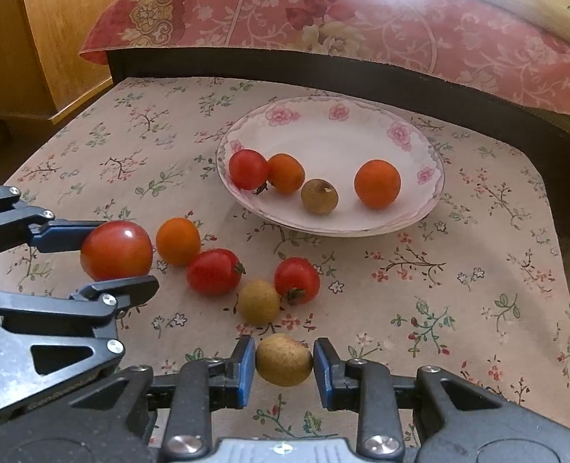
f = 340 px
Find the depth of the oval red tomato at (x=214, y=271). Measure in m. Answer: It's 0.202 m away.
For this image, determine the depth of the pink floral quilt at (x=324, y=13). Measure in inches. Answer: 12.9 in.
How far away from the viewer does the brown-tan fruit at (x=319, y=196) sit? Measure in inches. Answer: Approximately 9.3 in.
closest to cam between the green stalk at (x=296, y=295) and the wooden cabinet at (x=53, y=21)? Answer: It looks like the green stalk is nearer.
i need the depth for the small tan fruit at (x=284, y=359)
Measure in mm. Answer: It's about 133 mm away.
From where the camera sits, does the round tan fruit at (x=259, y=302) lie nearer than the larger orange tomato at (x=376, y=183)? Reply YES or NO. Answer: YES
